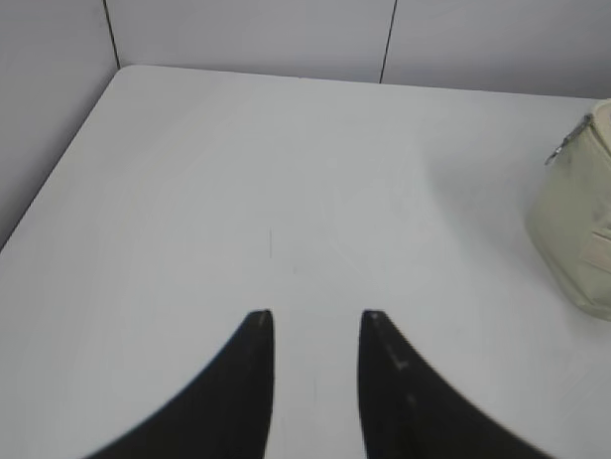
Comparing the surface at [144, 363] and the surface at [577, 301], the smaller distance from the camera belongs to the surface at [144, 363].
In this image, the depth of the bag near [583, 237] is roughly 40 cm.
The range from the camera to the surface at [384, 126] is 59 cm.
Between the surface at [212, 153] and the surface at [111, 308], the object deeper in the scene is the surface at [212, 153].
